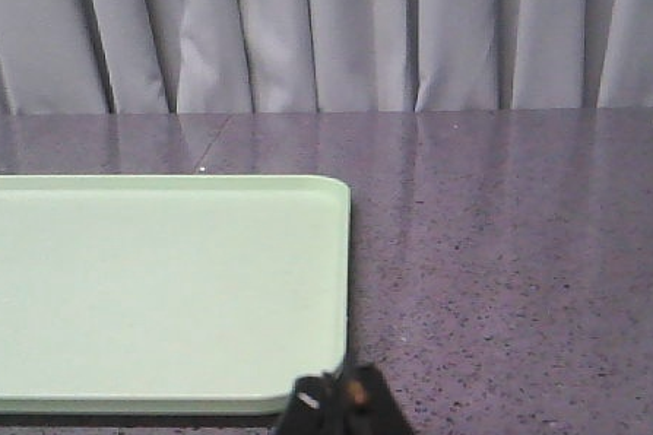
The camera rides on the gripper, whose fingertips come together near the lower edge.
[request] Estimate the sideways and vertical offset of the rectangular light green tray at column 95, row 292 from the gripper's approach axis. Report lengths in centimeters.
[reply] left by 12.3 centimeters; down by 8.8 centimeters
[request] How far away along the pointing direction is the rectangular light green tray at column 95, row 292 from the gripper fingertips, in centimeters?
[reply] 23.6 centimeters
